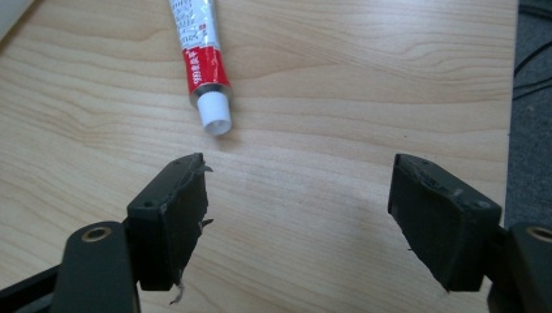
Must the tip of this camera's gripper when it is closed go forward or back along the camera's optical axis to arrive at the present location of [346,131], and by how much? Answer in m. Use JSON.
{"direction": "forward", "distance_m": 0.026}

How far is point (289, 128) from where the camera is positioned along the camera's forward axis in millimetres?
142

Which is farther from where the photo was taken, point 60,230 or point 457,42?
point 457,42

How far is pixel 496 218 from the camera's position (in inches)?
2.51

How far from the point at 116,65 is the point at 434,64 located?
0.588ft

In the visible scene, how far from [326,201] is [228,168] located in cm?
4.8

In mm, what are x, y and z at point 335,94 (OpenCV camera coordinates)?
(31, -32, 147)

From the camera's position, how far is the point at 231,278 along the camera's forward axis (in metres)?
0.12

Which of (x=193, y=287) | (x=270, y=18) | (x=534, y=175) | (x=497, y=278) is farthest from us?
(x=534, y=175)

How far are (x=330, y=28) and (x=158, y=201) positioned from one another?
0.14 m

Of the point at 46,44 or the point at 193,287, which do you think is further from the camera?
the point at 46,44

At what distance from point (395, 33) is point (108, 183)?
17.2 centimetres

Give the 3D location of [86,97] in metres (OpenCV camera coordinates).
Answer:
(-0.108, -0.034, 0.161)

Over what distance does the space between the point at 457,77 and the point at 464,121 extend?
1.02 inches

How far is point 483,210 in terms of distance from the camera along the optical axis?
63 millimetres

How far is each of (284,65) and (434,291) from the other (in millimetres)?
126

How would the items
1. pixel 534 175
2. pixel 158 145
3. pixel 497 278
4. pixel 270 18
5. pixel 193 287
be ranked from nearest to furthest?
1. pixel 497 278
2. pixel 193 287
3. pixel 158 145
4. pixel 270 18
5. pixel 534 175

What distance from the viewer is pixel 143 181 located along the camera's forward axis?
0.452 feet

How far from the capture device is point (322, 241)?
0.12 m

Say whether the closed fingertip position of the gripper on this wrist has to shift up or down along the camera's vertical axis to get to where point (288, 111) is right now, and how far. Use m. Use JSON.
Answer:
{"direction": "up", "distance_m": 0.029}

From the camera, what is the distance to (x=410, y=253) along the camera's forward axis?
116 mm

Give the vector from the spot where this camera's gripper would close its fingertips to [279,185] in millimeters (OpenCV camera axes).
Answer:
(-7, 7, 19)

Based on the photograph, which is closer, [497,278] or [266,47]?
[497,278]

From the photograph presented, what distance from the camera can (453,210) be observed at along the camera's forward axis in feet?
0.22

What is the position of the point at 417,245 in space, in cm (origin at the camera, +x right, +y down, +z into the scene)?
(4.2, 2.6, 8.3)

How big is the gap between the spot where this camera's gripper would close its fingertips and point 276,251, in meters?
0.04

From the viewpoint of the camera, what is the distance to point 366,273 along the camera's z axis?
114 mm
